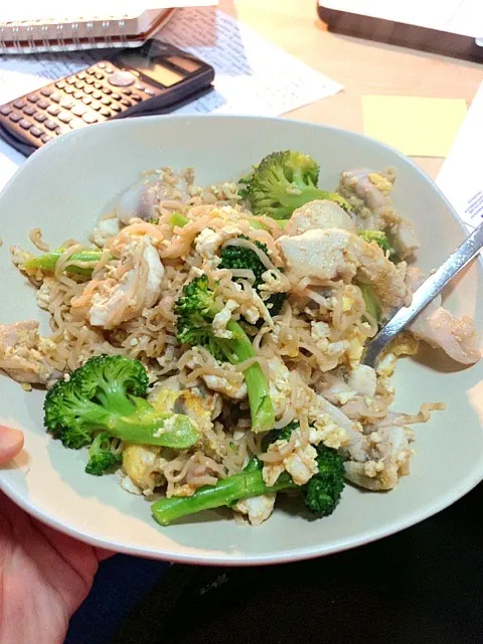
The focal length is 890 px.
* **Distance (the yellow sticky note at (414, 123), the calculator display screen at (153, 69)):** 19.6 centimeters
* **distance from camera to the yellow sticky note:** 66.2 centimeters
* **camera depth of the calculator display screen:** 64.4 centimeters
